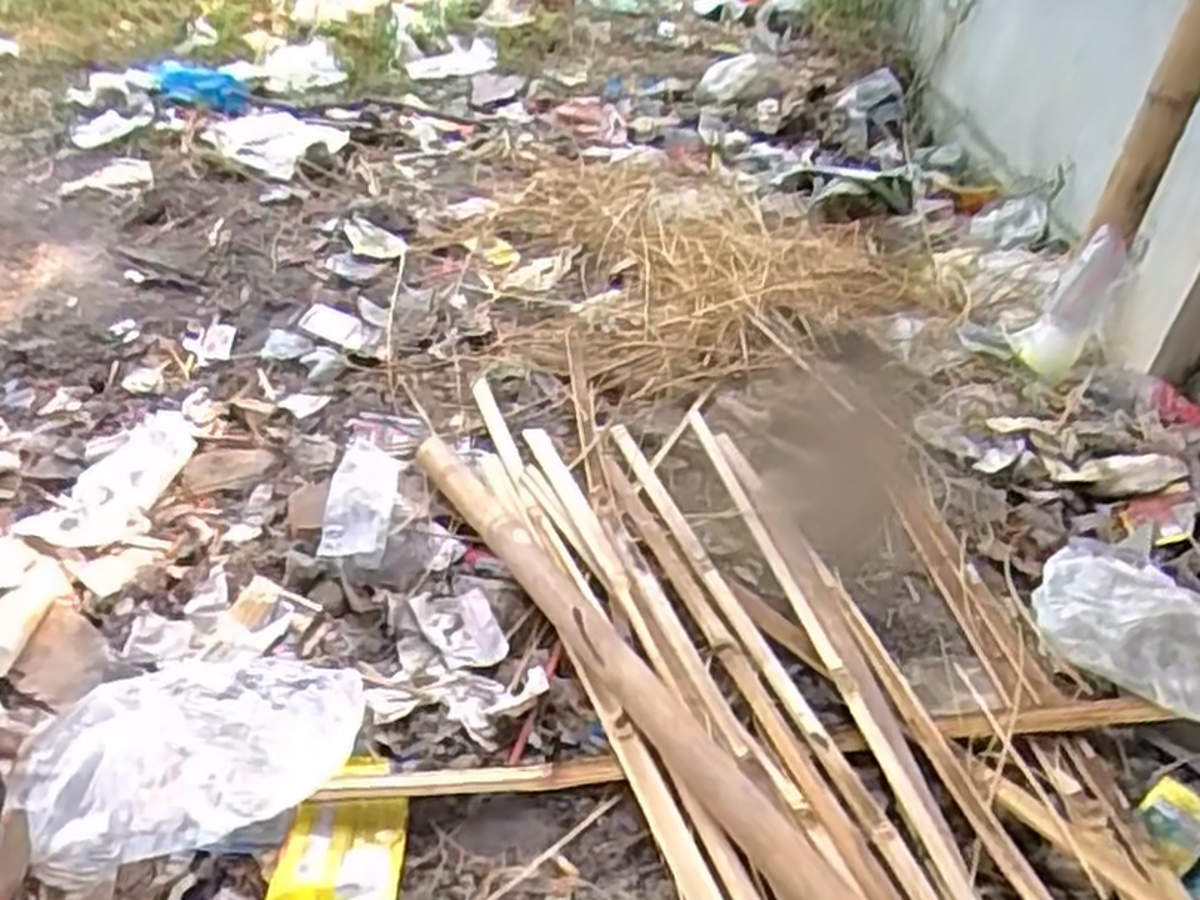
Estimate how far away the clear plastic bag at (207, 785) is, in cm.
88.7
